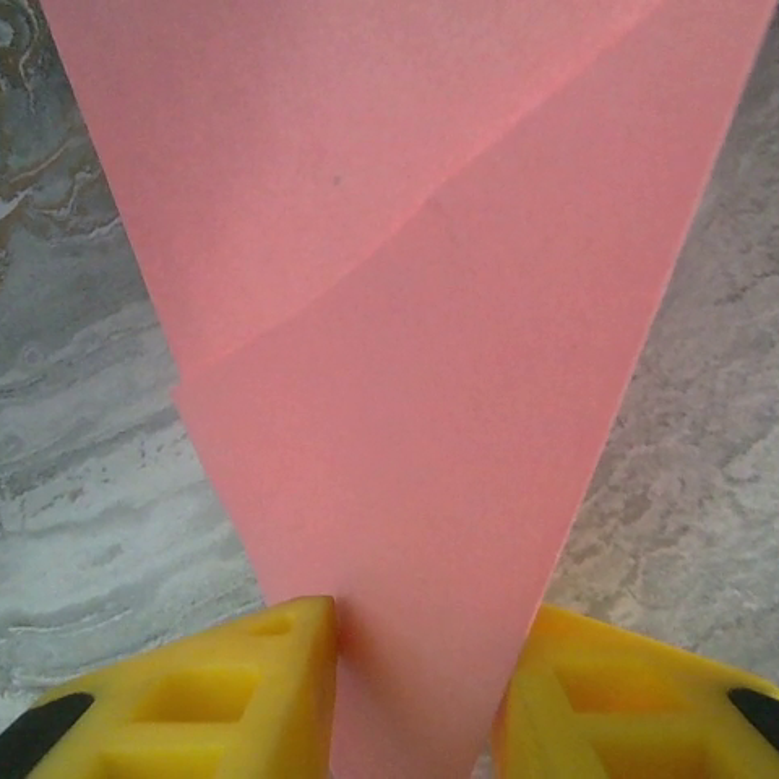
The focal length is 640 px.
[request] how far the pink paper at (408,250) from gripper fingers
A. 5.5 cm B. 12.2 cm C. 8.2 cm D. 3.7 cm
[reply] A
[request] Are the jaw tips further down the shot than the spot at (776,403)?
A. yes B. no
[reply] A
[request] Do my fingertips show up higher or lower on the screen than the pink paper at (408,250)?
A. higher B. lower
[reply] B
